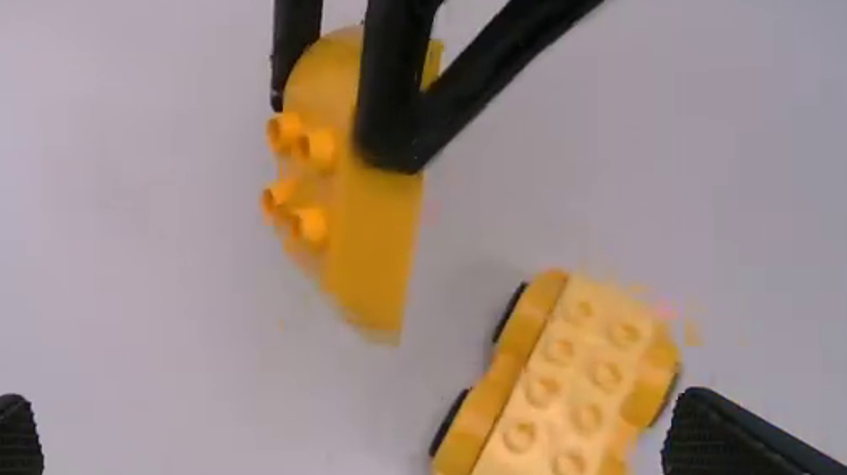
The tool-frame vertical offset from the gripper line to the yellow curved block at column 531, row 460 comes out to 3 inches down.
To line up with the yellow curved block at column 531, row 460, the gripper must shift right.
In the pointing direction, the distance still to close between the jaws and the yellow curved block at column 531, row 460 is 3 inches.
